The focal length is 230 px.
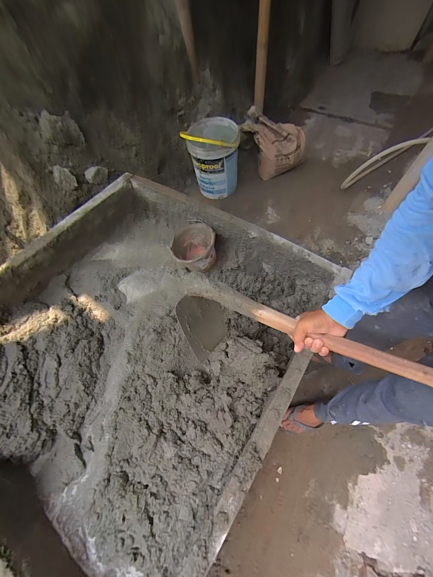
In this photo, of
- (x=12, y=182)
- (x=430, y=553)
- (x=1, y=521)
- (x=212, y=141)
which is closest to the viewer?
(x=1, y=521)

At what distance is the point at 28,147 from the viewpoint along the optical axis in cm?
127.4

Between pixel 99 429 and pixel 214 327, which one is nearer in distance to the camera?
pixel 214 327

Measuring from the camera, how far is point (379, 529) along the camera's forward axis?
2.554 ft

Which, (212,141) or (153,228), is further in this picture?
(153,228)

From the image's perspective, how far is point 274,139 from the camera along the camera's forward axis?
1.495 m

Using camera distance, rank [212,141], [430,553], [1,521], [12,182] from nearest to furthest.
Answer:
1. [1,521]
2. [430,553]
3. [212,141]
4. [12,182]

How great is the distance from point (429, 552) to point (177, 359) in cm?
102.4

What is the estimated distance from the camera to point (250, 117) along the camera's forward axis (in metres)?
1.487

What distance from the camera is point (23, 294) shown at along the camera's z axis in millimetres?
1130

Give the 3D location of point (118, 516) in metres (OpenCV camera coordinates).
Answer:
(-0.294, 0.687, 0.692)

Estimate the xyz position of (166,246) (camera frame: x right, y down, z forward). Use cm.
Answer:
(-29.2, -24.2, 133.2)

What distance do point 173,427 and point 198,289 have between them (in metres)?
0.521

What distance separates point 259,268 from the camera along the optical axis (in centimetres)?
114.1

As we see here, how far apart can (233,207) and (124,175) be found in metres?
0.677

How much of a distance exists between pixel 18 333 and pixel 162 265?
0.705 metres

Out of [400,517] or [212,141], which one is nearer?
[400,517]

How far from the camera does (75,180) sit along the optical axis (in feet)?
4.313

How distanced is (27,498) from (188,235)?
1.166m

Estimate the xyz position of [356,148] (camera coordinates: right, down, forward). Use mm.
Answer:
(975, -975, 1603)

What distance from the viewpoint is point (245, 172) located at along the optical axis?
155.8cm

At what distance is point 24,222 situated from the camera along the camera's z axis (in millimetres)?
1406

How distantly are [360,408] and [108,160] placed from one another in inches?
73.15
